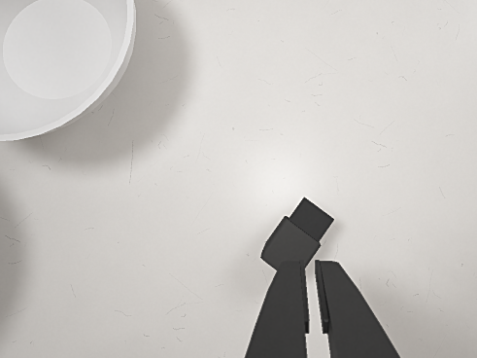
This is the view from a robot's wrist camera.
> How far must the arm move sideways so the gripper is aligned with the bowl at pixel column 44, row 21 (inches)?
left: 6.0
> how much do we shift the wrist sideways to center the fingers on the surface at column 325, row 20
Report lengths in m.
right: 0.015
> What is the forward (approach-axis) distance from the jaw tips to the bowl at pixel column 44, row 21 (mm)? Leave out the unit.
96
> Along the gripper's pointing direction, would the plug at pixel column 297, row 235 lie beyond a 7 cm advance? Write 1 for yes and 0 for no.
0
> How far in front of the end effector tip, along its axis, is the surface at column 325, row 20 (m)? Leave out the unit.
0.105
